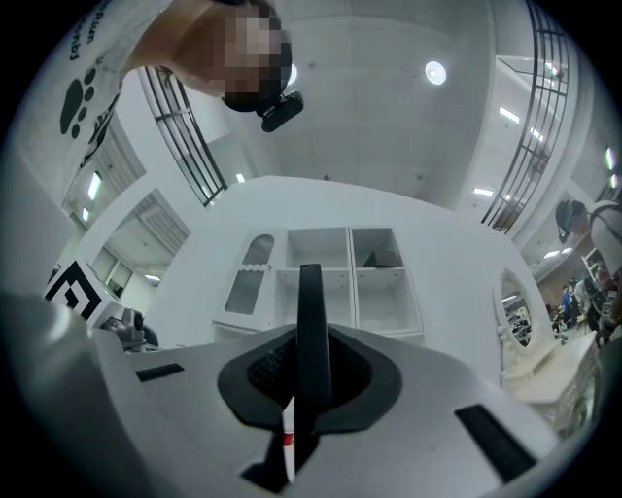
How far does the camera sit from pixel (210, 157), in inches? Around 88.0 in.
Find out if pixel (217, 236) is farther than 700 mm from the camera Yes.
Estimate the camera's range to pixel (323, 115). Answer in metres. The camera is 2.861 m from pixel (323, 115).
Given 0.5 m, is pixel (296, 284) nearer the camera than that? No.
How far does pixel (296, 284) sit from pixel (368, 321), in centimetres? Approximately 47.5 cm.
